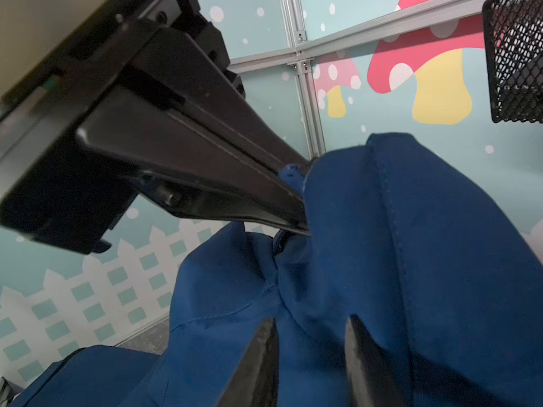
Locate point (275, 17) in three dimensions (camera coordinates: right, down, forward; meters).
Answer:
(0.011, -0.401, 0.639)

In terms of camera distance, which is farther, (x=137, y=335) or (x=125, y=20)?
(x=137, y=335)

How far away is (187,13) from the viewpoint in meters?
0.12

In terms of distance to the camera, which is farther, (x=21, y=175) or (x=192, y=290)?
(x=192, y=290)

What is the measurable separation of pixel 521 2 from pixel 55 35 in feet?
0.77

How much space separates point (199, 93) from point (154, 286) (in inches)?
26.61

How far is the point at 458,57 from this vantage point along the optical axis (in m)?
0.36

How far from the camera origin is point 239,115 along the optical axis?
0.10 meters

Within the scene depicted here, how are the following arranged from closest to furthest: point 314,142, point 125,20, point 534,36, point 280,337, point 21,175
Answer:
point 21,175
point 125,20
point 280,337
point 534,36
point 314,142

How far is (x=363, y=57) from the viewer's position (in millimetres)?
517

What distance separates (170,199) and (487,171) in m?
0.45

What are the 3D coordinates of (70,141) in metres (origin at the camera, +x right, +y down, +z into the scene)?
(-0.055, -0.017, 0.089)

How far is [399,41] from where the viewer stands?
1.431 ft

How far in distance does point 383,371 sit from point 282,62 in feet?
2.20

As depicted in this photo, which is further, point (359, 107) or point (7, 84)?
point (359, 107)

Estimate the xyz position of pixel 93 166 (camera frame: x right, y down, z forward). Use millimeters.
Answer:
(-55, -12, 100)

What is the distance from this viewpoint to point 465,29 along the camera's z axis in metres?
0.34

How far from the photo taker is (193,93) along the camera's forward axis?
0.10 m

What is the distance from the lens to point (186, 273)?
6.77 inches

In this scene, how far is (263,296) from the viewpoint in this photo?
0.493ft

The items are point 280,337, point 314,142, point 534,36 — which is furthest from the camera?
point 314,142

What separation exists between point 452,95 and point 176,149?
1.464 ft

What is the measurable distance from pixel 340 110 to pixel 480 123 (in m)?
0.32
